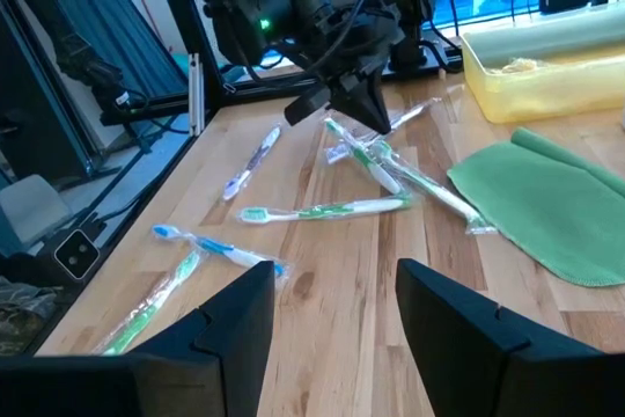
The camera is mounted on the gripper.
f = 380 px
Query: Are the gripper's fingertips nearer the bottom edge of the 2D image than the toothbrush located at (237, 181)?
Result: yes
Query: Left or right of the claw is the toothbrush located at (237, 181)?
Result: left
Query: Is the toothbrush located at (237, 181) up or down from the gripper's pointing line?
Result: down
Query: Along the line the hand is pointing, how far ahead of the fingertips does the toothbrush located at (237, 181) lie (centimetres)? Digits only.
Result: 37.6
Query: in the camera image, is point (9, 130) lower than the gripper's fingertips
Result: no
